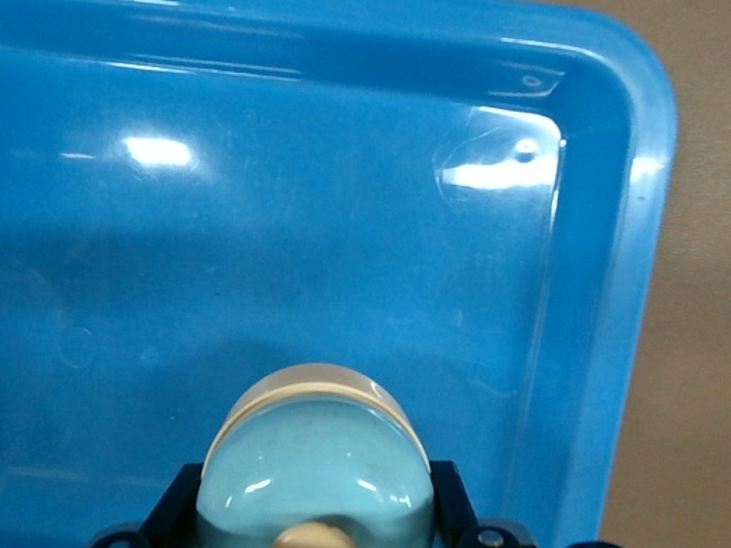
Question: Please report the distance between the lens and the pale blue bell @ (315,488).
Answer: 114mm.

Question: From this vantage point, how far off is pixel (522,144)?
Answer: 192mm.

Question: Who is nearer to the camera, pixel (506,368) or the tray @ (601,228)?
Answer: The tray @ (601,228).

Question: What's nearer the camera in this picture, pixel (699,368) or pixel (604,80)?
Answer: Pixel (604,80).

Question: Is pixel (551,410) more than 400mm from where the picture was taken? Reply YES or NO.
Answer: NO.

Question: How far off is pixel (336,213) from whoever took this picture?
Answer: 197mm.

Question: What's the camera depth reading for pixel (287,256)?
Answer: 200mm.

